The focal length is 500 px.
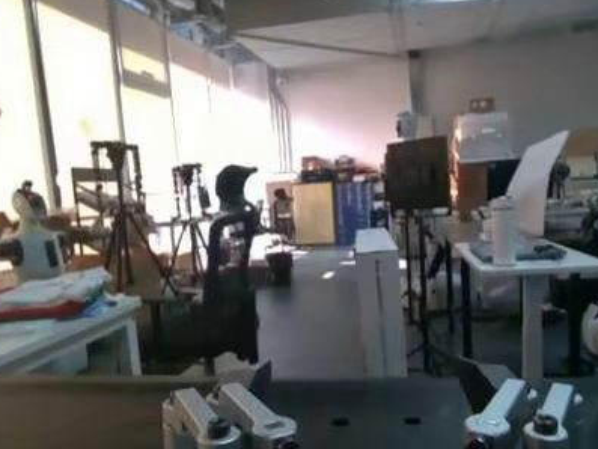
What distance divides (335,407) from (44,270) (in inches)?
110.96

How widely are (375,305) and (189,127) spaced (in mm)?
6575

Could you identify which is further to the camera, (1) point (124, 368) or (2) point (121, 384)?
(1) point (124, 368)

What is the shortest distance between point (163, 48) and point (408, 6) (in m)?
3.256

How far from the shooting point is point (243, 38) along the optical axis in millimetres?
7110

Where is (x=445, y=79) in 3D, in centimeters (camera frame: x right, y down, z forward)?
(222.0, -219.3, 748.0)

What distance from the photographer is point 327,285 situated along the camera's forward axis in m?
5.193

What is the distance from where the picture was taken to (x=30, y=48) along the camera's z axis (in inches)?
198.63

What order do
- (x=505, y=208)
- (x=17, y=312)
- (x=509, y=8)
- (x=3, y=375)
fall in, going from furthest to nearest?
(x=509, y=8)
(x=505, y=208)
(x=17, y=312)
(x=3, y=375)

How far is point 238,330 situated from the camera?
7.192 ft

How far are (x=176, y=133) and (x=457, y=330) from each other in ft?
16.777

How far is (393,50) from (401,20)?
1018 millimetres

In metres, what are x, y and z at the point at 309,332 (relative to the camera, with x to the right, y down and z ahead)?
(0.083, 0.797, 3.644)

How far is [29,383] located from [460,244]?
1.511m

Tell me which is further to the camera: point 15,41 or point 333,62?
point 333,62

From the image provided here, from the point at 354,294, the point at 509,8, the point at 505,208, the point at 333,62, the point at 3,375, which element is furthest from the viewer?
the point at 333,62

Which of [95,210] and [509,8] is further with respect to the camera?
[509,8]

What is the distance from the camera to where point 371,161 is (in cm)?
800.6

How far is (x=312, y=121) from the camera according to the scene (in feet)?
26.199

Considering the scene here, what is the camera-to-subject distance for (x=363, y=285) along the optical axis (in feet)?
4.286

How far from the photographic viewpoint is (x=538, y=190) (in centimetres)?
227.7

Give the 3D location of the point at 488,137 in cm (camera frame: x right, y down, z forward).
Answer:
(262.0, -119.1, 671.5)

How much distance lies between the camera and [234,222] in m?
2.075
